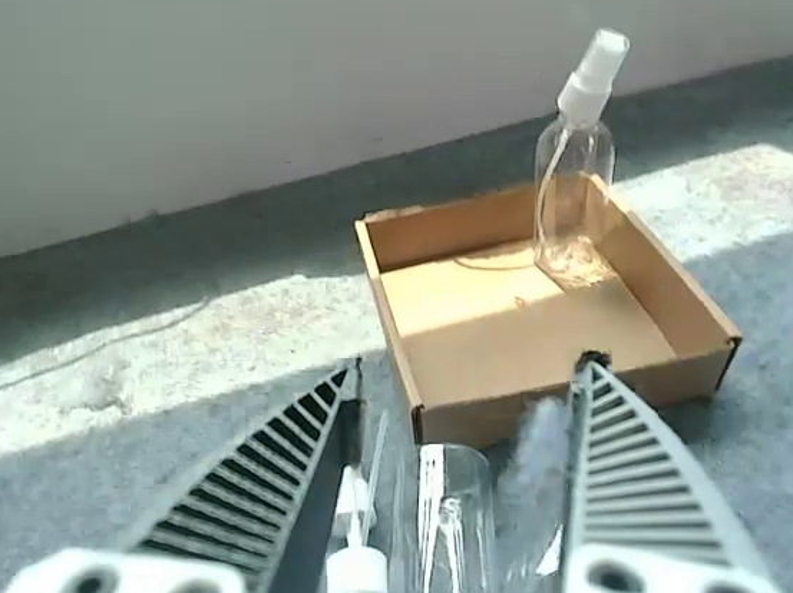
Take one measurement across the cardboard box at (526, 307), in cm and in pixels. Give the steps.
True size ~ 15.2 cm
Edge pixels: (387, 339), (686, 271)
Size in pixels = sqrt((686 - 387)**2 + (339 - 271)**2) = 307 px
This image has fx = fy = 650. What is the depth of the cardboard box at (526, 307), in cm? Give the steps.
Depth = focal length * true size / size in pixels = 650 * 15.2 / 307 = 32.2 cm
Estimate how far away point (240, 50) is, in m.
0.437
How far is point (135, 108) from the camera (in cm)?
43.8
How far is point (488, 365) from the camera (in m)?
0.341
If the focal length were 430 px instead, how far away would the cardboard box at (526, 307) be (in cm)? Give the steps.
Depth = focal length * true size / size in pixels = 430 * 15.2 / 307 = 21.3 cm
